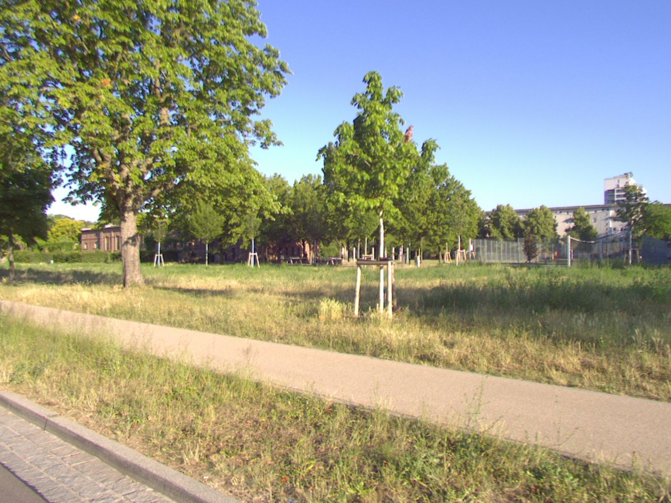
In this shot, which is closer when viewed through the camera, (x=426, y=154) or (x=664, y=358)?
(x=664, y=358)

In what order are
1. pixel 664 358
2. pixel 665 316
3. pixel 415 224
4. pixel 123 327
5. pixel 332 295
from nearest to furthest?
pixel 664 358 < pixel 665 316 < pixel 123 327 < pixel 332 295 < pixel 415 224

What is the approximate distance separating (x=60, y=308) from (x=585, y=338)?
44.0 feet

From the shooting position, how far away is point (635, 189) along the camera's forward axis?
92.7 feet

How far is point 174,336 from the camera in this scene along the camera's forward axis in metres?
9.47

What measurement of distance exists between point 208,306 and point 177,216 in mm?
7320

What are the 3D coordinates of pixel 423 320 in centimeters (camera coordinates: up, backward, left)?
(-132, -984, -173)

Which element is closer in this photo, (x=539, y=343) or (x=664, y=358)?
(x=664, y=358)

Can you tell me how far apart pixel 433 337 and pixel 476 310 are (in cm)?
334

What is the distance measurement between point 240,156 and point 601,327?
33.5 feet

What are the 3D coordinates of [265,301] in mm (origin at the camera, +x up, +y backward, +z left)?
(-1409, -14323, 2013)

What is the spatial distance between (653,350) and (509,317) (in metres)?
3.83

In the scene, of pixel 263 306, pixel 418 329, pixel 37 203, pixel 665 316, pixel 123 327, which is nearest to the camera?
pixel 418 329

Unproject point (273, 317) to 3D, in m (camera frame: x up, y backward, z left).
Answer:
(-1.35, -10.51, 1.31)

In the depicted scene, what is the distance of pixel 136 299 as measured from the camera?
1401 cm

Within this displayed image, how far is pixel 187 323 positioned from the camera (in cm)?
1039

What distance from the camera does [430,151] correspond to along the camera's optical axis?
9111mm

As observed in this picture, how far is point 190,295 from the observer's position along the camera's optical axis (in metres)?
15.5

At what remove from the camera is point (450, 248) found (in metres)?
45.8

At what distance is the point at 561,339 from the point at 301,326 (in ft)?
14.7

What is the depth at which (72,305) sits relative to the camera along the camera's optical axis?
560 inches

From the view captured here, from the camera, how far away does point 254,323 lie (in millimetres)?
9926

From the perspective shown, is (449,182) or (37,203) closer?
(449,182)
